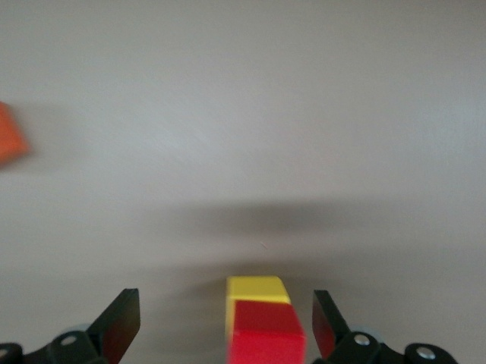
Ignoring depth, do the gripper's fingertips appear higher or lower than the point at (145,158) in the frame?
In the frame, the gripper's fingertips appear lower than the point at (145,158).

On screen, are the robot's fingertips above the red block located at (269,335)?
Yes.

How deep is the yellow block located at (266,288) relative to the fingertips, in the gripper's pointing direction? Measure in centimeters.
The yellow block located at (266,288): 9.5 cm.

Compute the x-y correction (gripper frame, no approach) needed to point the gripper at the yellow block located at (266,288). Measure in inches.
The gripper should go 1.1 in to the right and 1.5 in down.

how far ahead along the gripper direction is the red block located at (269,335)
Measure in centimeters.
About 1.4 cm, forward only.

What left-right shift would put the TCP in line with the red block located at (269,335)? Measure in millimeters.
That's 25 mm to the right.

